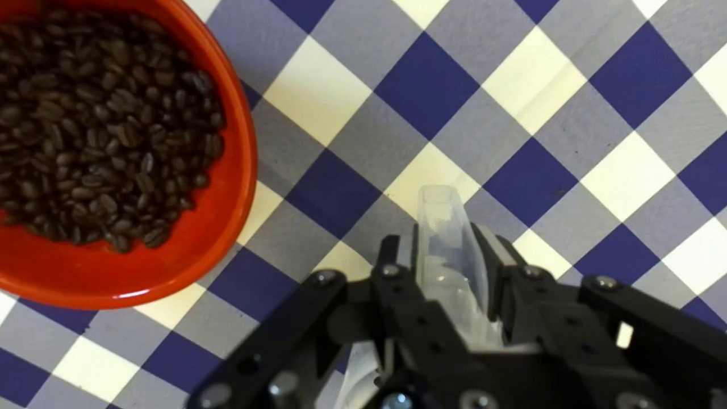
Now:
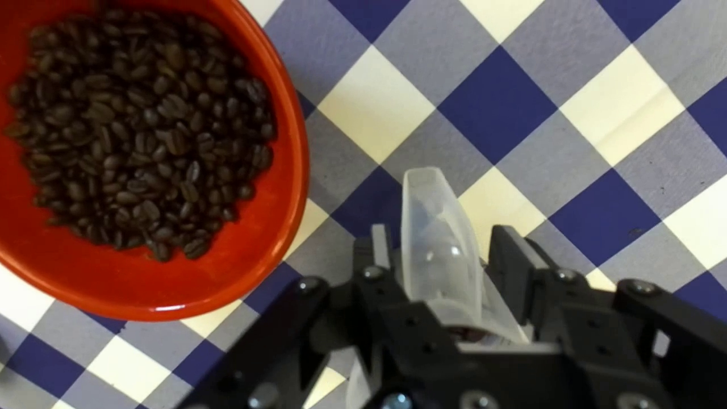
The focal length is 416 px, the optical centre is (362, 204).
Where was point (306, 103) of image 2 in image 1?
[251, 92]
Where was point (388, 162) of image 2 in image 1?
[334, 144]
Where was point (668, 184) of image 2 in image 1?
[580, 148]
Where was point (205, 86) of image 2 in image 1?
[153, 79]
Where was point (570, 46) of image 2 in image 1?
[485, 29]
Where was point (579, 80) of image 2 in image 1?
[496, 60]
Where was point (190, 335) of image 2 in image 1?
[156, 328]
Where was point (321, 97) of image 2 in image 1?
[265, 87]
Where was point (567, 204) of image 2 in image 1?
[497, 172]
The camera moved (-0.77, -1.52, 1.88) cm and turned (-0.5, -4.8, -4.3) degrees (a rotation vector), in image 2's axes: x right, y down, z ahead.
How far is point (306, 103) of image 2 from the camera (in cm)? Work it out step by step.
In image 1: (251, 92)
Lens distortion: small
With the camera's turn undone = (251, 92) rotated by (0.5, 4.8, 4.3) degrees = (296, 84)
Shift in y = 84 - 103 = -19 px
Pixels from centre = 84 - 204 = -120 px
Depth = (focal length * move down - pixels from centre * move ahead) / shift = (416 * (-1.52) - (-120) * 1.88) / (-19) = (-632.32 - (-225.6)) / (-19) = -406.72 / (-19) = 21.4 cm
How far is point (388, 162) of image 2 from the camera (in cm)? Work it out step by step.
In image 1: (334, 144)
Lens distortion: small
With the camera's turn undone = (334, 144) rotated by (0.5, 4.8, 4.3) degrees = (374, 140)
Shift in y = 140 - 162 = -22 px
Pixels from centre = 140 - 204 = -64 px
Depth = (focal length * move down - pixels from centre * move ahead) / shift = (416 * (-1.52) - (-64) * 1.88) / (-22) = (-632.32 - (-120.32)) / (-22) = -512 / (-22) = 23.3 cm
